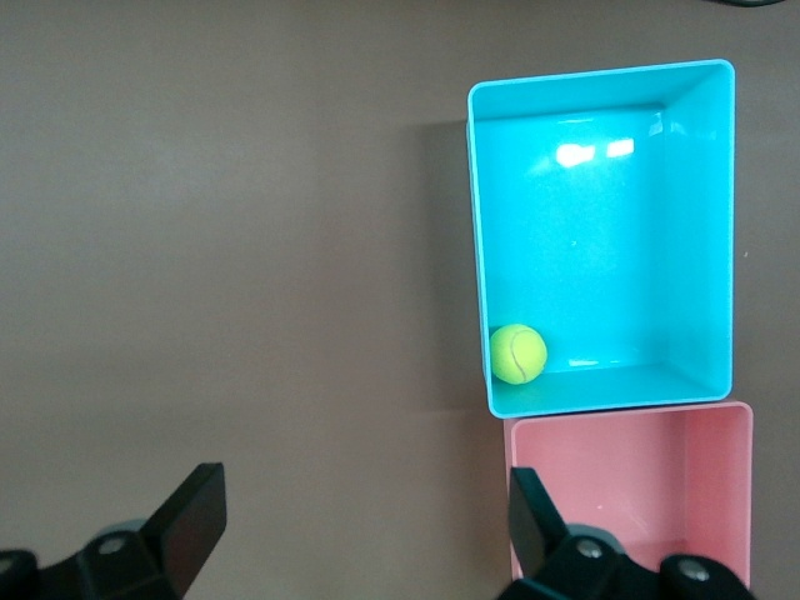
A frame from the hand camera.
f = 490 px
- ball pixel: column 518, row 353
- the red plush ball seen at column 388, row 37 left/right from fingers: Not visible.
